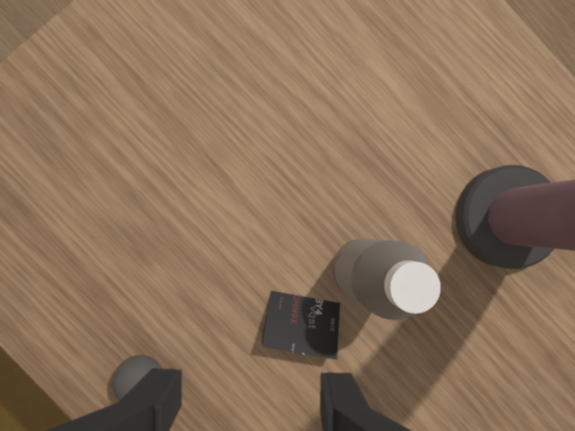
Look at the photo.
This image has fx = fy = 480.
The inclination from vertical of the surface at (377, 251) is 26 deg.
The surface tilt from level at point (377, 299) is 63 deg.
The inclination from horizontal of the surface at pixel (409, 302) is 0 deg.
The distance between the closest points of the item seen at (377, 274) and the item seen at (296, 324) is 9 mm.
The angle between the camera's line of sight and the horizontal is 86 deg.
